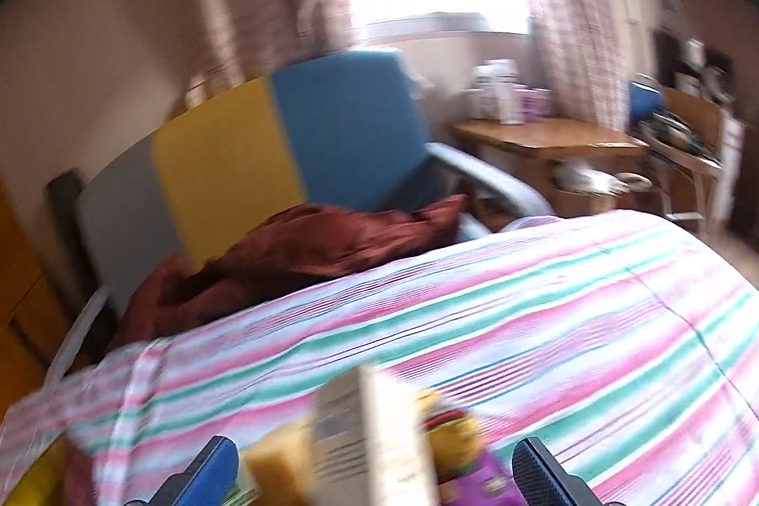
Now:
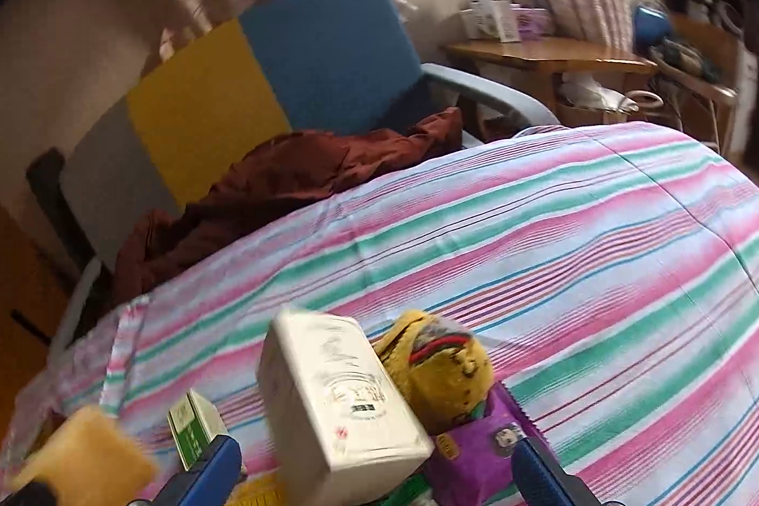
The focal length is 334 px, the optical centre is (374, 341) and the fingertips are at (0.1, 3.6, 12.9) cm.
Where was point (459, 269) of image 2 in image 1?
[458, 353]
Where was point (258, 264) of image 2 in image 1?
[281, 331]
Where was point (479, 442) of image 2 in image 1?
[472, 488]
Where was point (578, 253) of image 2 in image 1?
[558, 342]
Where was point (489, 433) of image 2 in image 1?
[481, 481]
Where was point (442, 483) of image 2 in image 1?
out of view
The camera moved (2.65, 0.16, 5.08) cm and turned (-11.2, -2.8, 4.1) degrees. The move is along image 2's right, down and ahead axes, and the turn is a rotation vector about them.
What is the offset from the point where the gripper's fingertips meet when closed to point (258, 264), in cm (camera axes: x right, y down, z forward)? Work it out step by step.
In image 1: (281, 331)
Lens distortion: too large to triangulate
Estimated depth ≈ 32.7 cm
Right of the camera ≈ -12.1 cm
Down from the camera ≈ -8.1 cm
From the fingertips = (right, down, depth) − fingertips = (-12.1, -8.1, 32.7) − (0.1, 3.6, 12.9) = (-12.2, -11.7, 19.8) cm
Is that point where the fingertips would close? no
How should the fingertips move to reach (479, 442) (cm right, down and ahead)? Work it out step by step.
In image 1: (472, 488)
Lens distortion: too large to triangulate
Estimated depth ≈ 14.4 cm
Right of the camera ≈ 4.9 cm
Down from the camera ≈ 4.6 cm
From the fingertips = (right, down, depth) − fingertips = (4.9, 4.6, 14.4) − (0.1, 3.6, 12.9) = (4.8, 1.0, 1.5) cm
Is that point where the fingertips would close? maybe
